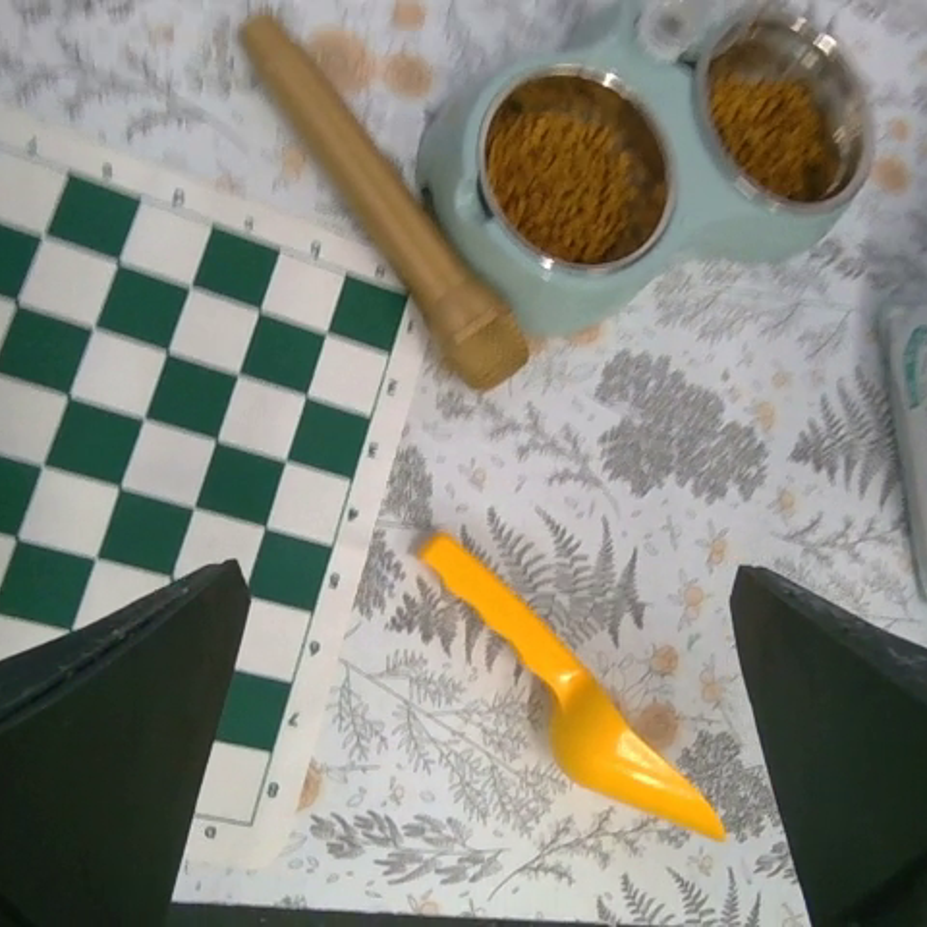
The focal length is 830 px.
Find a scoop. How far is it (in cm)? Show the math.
Position in the image: (564, 686)
Edges: (420, 549), (668, 822)
Span in the image = √((668 - 420)² + (822 - 549)²) = 369 px
True span ≈ 19.9 cm
Depth = focal length × true span / span in the image = 830 × 19.9 / 369 = 44.8 cm
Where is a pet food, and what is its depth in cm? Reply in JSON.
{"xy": [574, 167], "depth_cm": 48.2}
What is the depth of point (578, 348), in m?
0.507
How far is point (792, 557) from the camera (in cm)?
54.5
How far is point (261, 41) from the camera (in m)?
0.437
